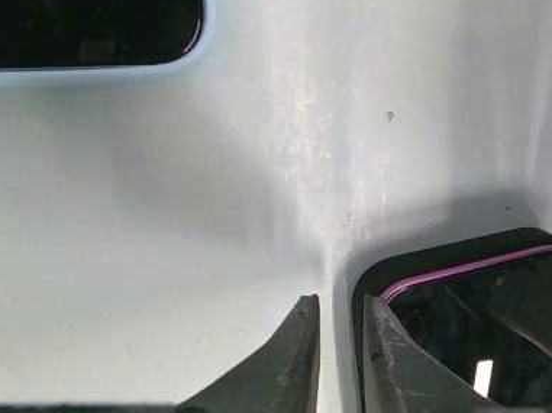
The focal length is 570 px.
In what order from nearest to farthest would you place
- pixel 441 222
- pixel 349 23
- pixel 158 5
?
pixel 158 5 → pixel 349 23 → pixel 441 222

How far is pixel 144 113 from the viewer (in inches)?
5.73

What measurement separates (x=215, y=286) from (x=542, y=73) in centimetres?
11.9

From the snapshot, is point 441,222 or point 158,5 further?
point 441,222

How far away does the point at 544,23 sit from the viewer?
0.165 meters

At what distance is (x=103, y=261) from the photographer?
15.3 centimetres

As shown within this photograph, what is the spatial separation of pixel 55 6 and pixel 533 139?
0.138 m

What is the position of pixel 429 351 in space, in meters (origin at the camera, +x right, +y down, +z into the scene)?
(0.048, 0.045, 0.171)

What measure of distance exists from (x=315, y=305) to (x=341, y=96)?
5.8cm

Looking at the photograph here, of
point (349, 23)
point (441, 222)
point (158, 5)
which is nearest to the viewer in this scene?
point (158, 5)

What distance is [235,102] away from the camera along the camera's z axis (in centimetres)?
15.0

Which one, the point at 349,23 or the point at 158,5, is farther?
the point at 349,23

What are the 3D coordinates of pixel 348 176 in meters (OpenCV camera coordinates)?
(0.021, -0.009, 0.163)

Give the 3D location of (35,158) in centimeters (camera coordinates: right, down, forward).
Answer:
(-5.6, -1.1, 14.3)

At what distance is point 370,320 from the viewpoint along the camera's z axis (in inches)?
4.78

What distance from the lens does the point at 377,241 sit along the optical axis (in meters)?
0.171

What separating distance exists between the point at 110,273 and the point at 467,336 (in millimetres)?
109

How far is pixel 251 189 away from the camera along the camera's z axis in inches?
6.20

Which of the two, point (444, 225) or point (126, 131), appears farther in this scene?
point (444, 225)

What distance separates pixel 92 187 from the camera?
0.484 feet

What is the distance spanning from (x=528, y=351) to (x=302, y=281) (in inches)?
3.30

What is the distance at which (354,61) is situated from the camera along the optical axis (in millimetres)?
155

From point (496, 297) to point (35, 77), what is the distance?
0.467ft
